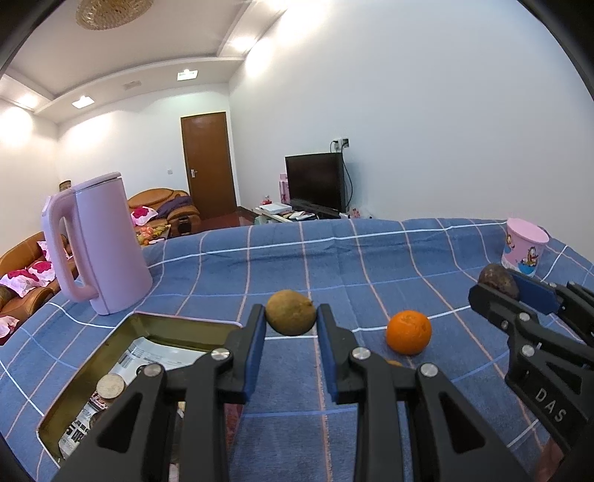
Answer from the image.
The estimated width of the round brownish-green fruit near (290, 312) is 1.0 in.
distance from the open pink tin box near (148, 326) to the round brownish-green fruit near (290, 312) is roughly 8.1 in
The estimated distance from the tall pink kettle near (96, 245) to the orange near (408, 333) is 16.2 in.
